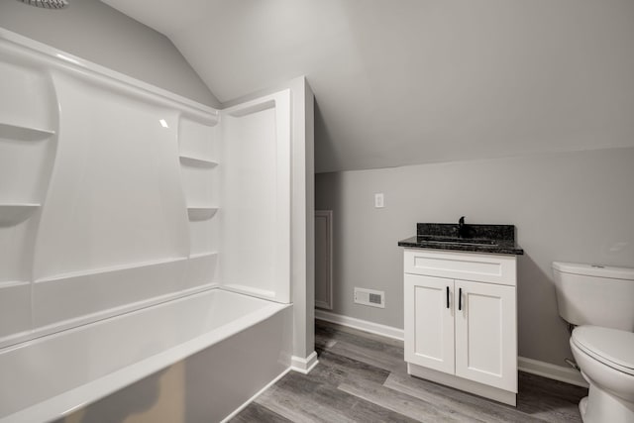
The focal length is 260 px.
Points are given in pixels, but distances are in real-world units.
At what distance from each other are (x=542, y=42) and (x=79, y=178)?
2.62m

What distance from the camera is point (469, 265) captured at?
5.16ft

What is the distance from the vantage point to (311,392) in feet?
5.27

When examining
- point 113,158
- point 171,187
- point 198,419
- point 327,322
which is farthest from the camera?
point 327,322

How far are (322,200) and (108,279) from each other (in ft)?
5.93

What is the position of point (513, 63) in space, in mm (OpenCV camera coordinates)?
(1092, -820, 1470)

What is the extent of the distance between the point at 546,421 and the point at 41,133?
119 inches

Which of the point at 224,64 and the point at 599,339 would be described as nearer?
the point at 599,339

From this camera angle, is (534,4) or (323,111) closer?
(534,4)

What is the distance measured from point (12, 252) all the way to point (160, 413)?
1101 millimetres

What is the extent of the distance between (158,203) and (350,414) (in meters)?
1.81

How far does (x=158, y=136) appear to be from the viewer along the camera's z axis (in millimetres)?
1893

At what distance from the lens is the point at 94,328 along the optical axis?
1.52 meters

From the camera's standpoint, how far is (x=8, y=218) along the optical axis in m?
1.31

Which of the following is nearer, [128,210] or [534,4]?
[534,4]

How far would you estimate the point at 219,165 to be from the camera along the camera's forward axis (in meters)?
2.31

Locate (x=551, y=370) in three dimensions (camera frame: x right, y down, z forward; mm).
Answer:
(1532, 1043, 1730)

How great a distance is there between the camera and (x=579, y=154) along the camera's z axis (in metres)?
1.66

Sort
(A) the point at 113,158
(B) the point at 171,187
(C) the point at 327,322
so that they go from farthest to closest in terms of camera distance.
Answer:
1. (C) the point at 327,322
2. (B) the point at 171,187
3. (A) the point at 113,158

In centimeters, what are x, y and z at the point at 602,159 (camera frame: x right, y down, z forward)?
(174, -31, 161)

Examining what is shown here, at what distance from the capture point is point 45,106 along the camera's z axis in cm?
142

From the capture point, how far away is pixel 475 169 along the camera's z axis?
6.47 ft

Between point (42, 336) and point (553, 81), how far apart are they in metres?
3.05
